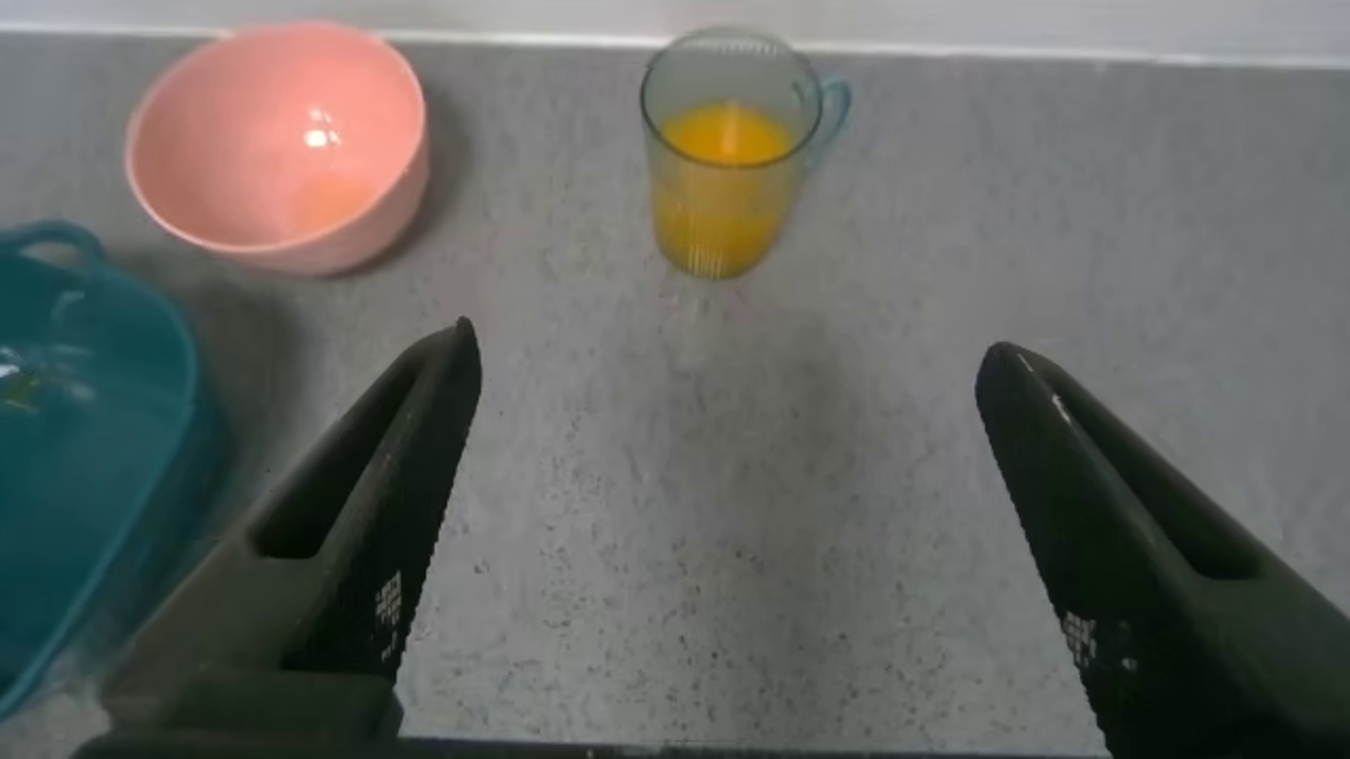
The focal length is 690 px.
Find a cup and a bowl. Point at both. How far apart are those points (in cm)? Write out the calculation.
Cup: pixel (743, 112), depth ≈ 35.1 cm
Bowl: pixel (279, 123), depth ≈ 39.6 cm
Difference in the image plane ≈ 26.6 cm
Depth difference = 39.6 − 35.1 = 4.5 cm
Straight-line distance = √(difference in the image plane² + depth difference²) = √(26.6² + 4.5²) = 27.0 cm
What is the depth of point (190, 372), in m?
0.286
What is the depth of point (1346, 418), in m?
0.375
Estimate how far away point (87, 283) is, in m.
0.313
